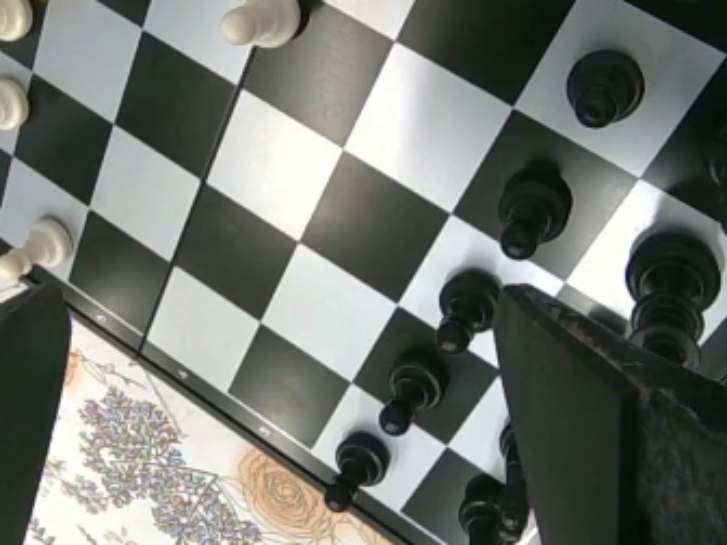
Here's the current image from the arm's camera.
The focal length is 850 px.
Operator: Find the distance between the spot at (678,323) and the camera. Reply in plain English.
Robot: I'd say 17.0 cm.
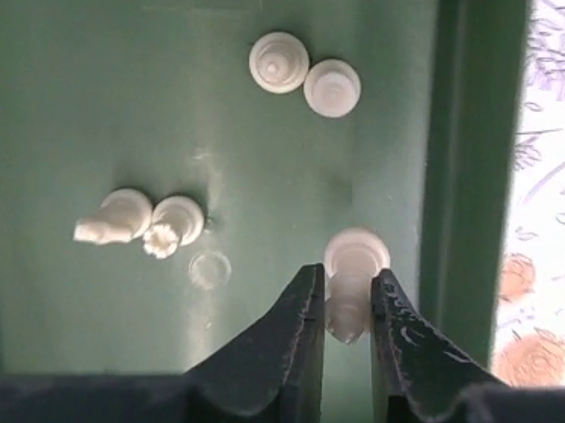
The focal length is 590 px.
Operator: Find the distance between the spot at (455,339) and the camera. Reply in plain English.
Robot: I'd say 20.1 cm.
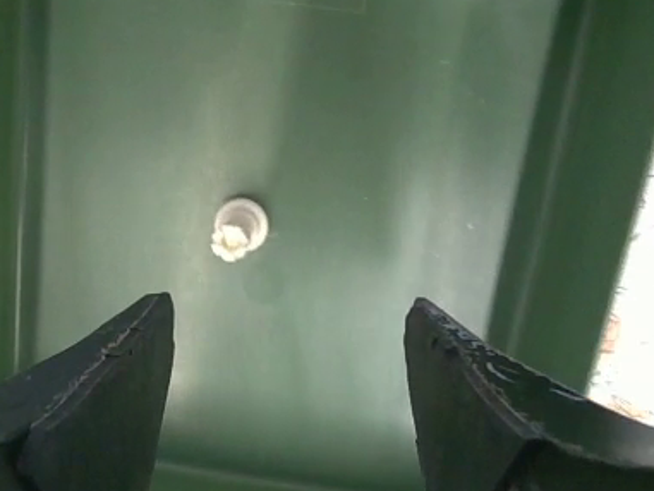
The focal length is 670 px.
Operator: Find the distance between the spot at (55,105) and the camera. Reply in plain English.
Robot: I'd say 21.6 cm.
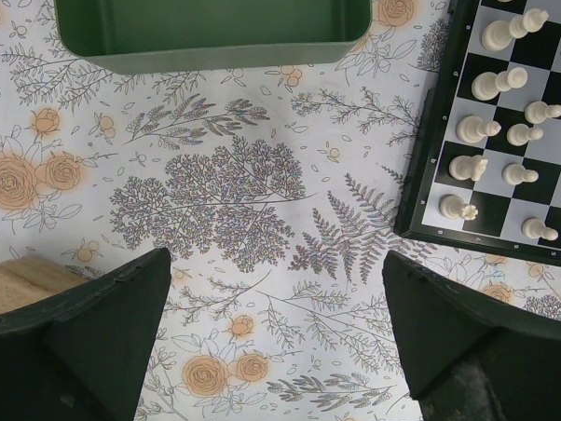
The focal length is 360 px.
Operator: Find the distance between the spot at (44,407) and the camera. Reply in plain English.
Robot: I'd say 7.1 cm.
